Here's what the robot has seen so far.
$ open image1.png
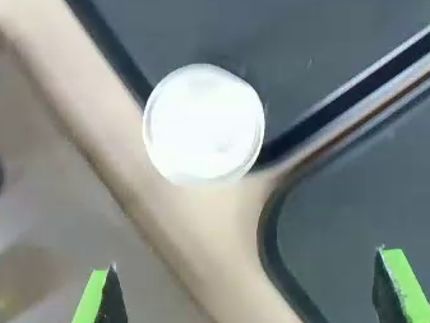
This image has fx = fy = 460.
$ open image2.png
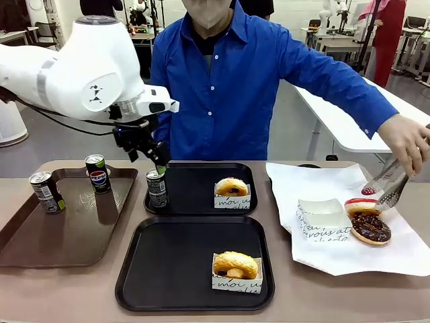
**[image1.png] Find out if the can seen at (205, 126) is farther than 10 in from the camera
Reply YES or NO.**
NO

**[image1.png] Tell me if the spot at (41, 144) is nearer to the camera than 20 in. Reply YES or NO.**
YES

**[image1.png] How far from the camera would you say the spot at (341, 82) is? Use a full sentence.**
The distance from the camera to the spot at (341, 82) is 11.6 in.

